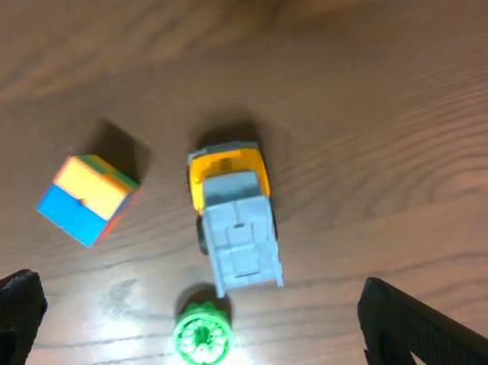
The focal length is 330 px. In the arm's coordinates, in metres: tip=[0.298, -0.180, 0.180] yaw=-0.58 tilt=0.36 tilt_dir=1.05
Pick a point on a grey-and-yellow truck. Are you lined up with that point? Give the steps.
Grey-and-yellow truck: at (236, 218)
Where the gripper would land: (201, 222)
Offset right in the image ≈ 0.022 m
Offset up in the image ≈ 0.003 m
Image right, in the arm's axes = (cos(yaw), sin(yaw)) = (cos(-0.58), sin(-0.58)) = (0.836, -0.548)
Image up, in the arm's axes = (-sin(yaw), cos(yaw)) = (0.548, 0.836)
Move = offset right * image right + offset up * image up = 0.022 * (0.836, -0.548) + 0.003 * (0.548, 0.836) = (0.020, -0.010) m
Goal = tip + move = (0.298, -0.180) + (0.020, -0.010) = (0.318, -0.190) m
Distance to move = sqrt(0.020^2 + (-0.010)^2) = 0.022 m
Lined up (within 0.02 m)? 0.022 >= 0.02, so no
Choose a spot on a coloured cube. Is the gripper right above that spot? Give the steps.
Coloured cube: at (86, 198)
Where the gripper would land: (201, 222)
Offset right in the image ≈ -0.085 m
Offset up in the image ≈ 0.013 m
Image right, in the arm's axes = (cos(yaw), sin(yaw)) = (cos(-0.58), sin(-0.58)) = (0.836, -0.548)
Image up, in the arm's axes = (-sin(yaw), cos(yaw)) = (0.548, 0.836)
Move = offset right * image right + offset up * image up = -0.085 * (0.836, -0.548) + 0.013 * (0.548, 0.836) = (-0.064, 0.057) m
Goal = tip + move = (0.298, -0.180) + (-0.064, 0.057) = (0.234, -0.123) m
Distance to move = sqrt((-0.064)^2 + 0.057^2) = 0.086 m
Lined up (within 0.02 m)? 0.086 >= 0.02, so no
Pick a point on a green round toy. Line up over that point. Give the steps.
Green round toy: at (203, 335)
Where the gripper would land: (201, 222)
Offset right in the image ≈ 0.001 m
Offset up in the image ≈ -0.105 m
Image right, in the arm's axes = (cos(yaw), sin(yaw)) = (cos(-0.58), sin(-0.58)) = (0.836, -0.548)
Image up, in the arm's axes = (-sin(yaw), cos(yaw)) = (0.548, 0.836)
Move = offset right * image right + offset up * image up = 0.001 * (0.836, -0.548) + (-0.105) * (0.548, 0.836) = (-0.057, -0.088) m
Goal = tip + move = (0.298, -0.180) + (-0.057, -0.088) = (0.241, -0.268) m
Distance to move = sqrt((-0.057)^2 + (-0.088)^2) = 0.105 m
Lined up before moving (within 0.02 m)? 0.105 >= 0.02, so no
